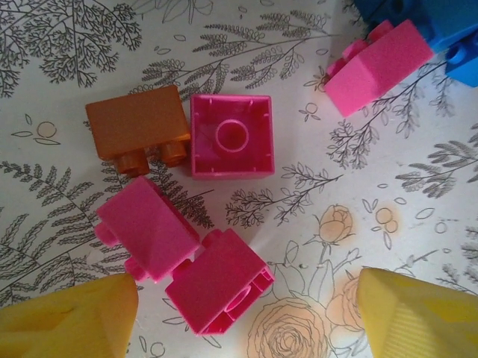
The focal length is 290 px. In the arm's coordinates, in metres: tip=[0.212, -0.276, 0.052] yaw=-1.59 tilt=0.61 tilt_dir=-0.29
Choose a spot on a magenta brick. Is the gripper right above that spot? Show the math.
Magenta brick: pixel (220, 287)
Going straight down, the gripper lands at: (245, 284)
Offset right in the picture ≈ -0.008 m
Offset up in the picture ≈ -0.001 m
Picture right, in the arm's axes = (cos(yaw), sin(yaw)) = (cos(-1.59), sin(-1.59)) = (-0.019, -1.000)
Picture up, in the arm's axes = (-sin(yaw), cos(yaw)) = (1.000, -0.019)
Move = offset right × picture right + offset up × picture up = -0.008 × (-0.019, -1.000) + (-0.001) × (1.000, -0.019) = (-0.001, 0.008) m
Target = tip + move = (0.212, -0.276) + (-0.001, 0.008) = (0.211, -0.268) m
Length of the move = √((-0.001)² + 0.008²) = 0.008 m
Lined up (within 0.02 m)? 0.008 < 0.02, so yes
